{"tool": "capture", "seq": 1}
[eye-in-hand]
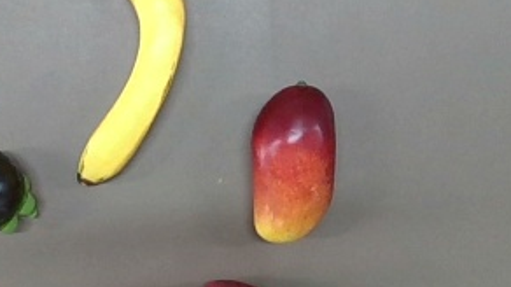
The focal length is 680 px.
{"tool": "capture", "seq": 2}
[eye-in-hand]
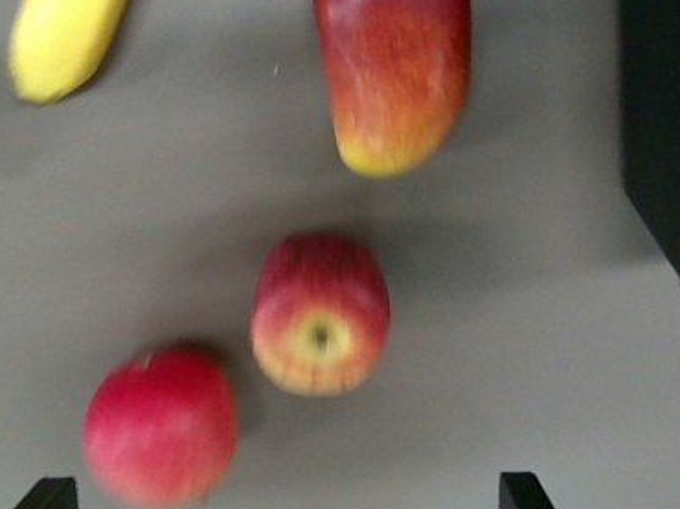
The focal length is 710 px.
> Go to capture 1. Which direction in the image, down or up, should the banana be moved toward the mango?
down
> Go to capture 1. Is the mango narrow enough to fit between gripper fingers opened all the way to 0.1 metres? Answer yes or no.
yes
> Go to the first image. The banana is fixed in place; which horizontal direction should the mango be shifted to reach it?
left
